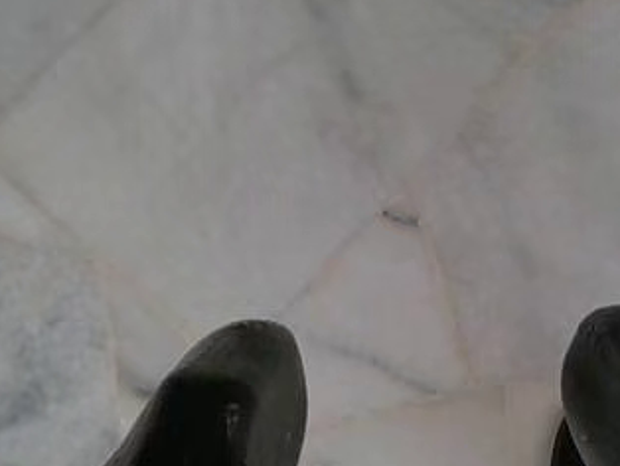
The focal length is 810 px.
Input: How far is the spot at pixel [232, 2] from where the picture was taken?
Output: It's 29.2 inches away.
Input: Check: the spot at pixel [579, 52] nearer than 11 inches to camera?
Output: No.
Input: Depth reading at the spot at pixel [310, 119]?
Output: It's roughly 28.0 inches from the lens.
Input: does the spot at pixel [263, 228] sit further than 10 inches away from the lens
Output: Yes.
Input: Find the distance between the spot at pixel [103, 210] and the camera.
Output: Approximately 28.2 inches.
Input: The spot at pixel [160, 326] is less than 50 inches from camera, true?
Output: Yes.
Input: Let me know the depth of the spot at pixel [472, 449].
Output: 25.1 inches or so.
